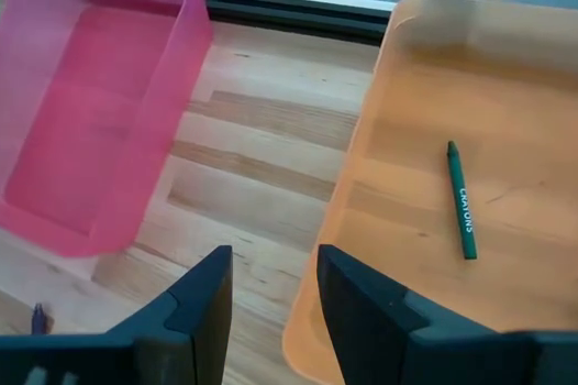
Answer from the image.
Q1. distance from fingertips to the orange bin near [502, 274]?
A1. 22.3 centimeters

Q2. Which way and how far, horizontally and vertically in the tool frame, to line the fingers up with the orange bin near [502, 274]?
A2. 17.1 centimeters to the right, then 8.1 centimeters down

